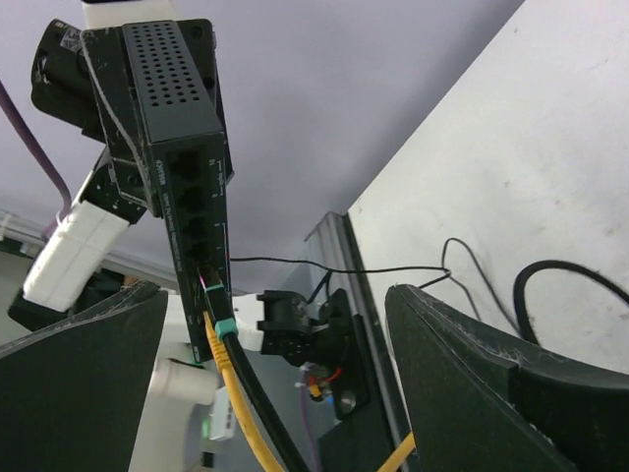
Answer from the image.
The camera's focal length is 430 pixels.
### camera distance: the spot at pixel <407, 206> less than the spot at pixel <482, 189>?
no

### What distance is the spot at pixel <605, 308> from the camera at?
377 mm

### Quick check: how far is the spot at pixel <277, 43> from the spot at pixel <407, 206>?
307 mm

